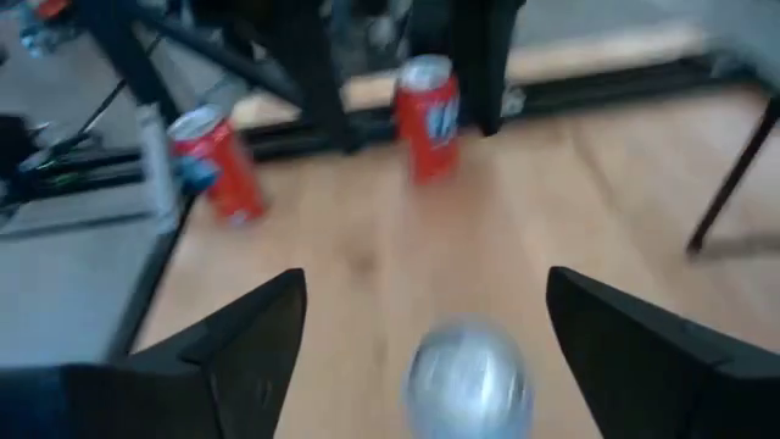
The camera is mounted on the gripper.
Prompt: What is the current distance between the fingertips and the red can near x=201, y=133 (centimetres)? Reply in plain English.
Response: My estimate: 32.9 cm.

